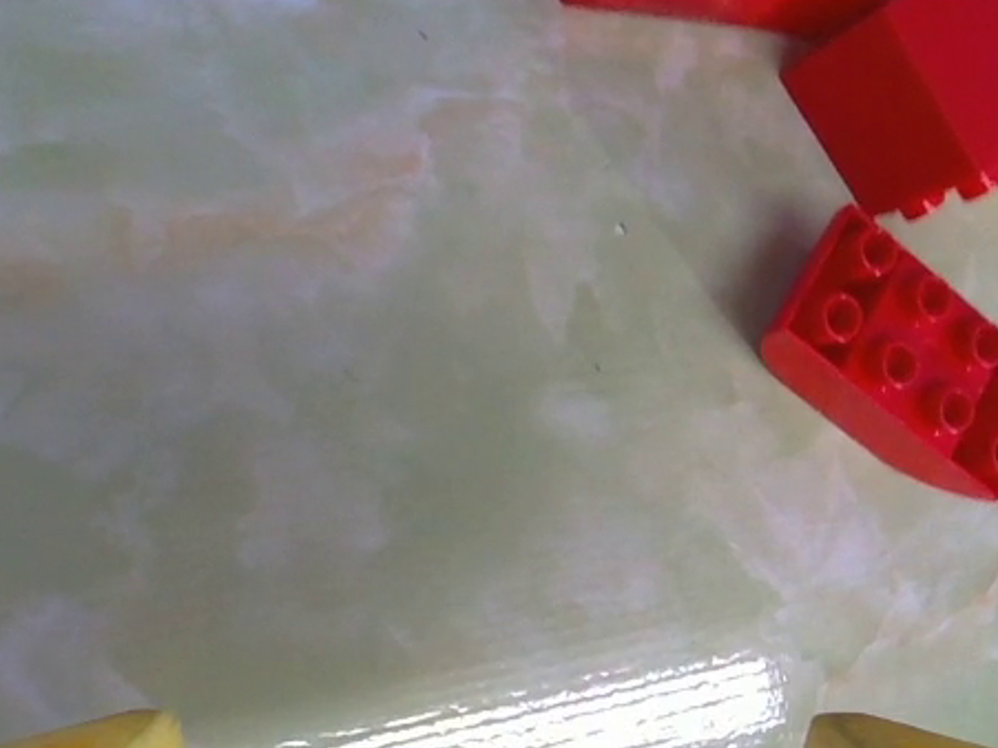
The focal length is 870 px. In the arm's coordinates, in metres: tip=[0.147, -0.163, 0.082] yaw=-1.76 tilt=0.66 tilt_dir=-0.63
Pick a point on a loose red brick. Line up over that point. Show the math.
Loose red brick: pixel (910, 352)
Going straight down, the gripper lands at: (374, 616)
Offset right in the picture ≈ 0.100 m
Offset up in the picture ≈ 0.052 m
Picture right, in the arm's axes = (cos(yaw), sin(yaw)) = (cos(-1.76), sin(-1.76)) = (-0.188, -0.982)
Picture up, in the arm's axes = (-sin(yaw), cos(yaw)) = (0.982, -0.188)
Move = offset right * picture right + offset up * picture up = 0.100 * (-0.188, -0.982) + 0.052 * (0.982, -0.188) = (0.032, -0.108) m
Goal = tip + move = (0.147, -0.163) + (0.032, -0.108) = (0.179, -0.271) m
Length of the move = sqrt(0.032^2 + (-0.108)^2) = 0.113 m
Already lined up (within 0.02 m)? 0.113 >= 0.02, so no
